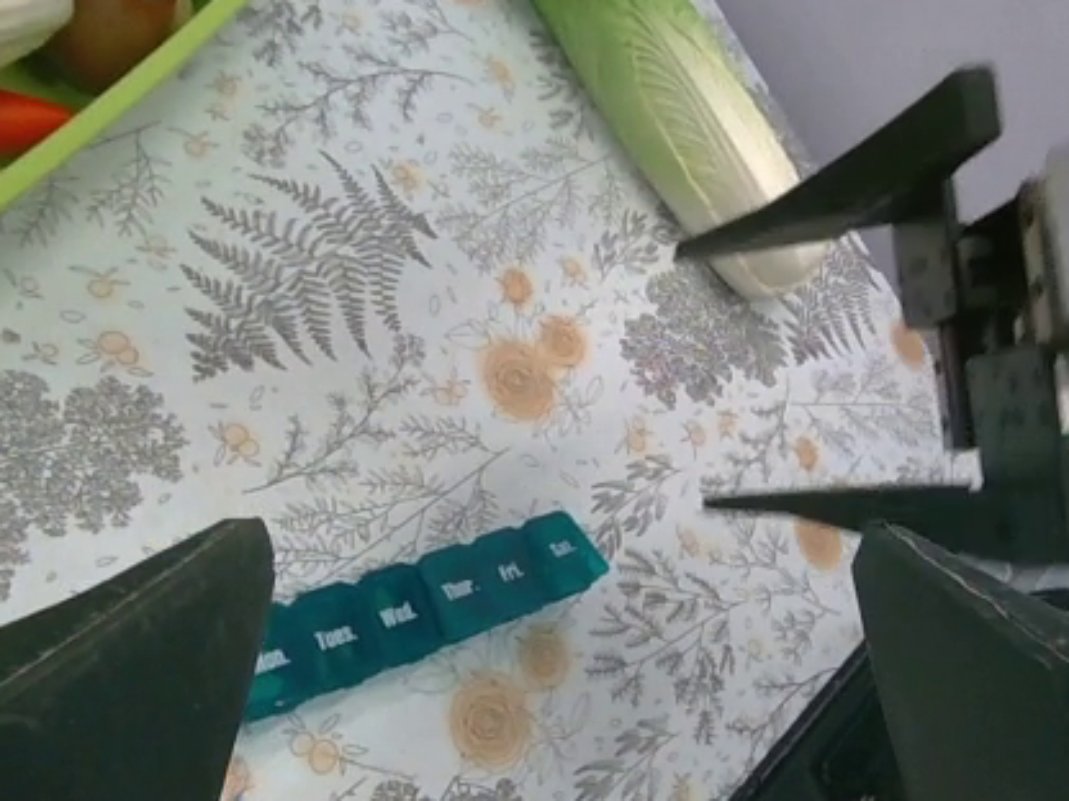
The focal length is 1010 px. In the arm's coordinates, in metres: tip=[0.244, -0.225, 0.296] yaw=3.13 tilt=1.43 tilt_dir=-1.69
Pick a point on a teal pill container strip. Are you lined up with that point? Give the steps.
Teal pill container strip: at (340, 635)
Going straight down, the gripper lands at: (101, 793)
Error right in the image: about 0.069 m
Error up in the image: about 0.063 m
Image right, in the arm's axes = (cos(yaw), sin(yaw)) = (cos(3.13), sin(3.13)) = (-1.000, 0.012)
Image up, in the arm's axes = (-sin(yaw), cos(yaw)) = (-0.012, -1.000)
Move = error right * image right + error up * image up = 0.069 * (-1.000, 0.012) + 0.063 * (-0.012, -1.000) = (-0.070, -0.062) m
Goal = tip + move = (0.244, -0.225) + (-0.070, -0.062) = (0.174, -0.287) m
Distance to move = sqrt((-0.070)^2 + (-0.062)^2) = 0.094 m
Lined up (within 0.02 m)? 0.094 >= 0.02, so no
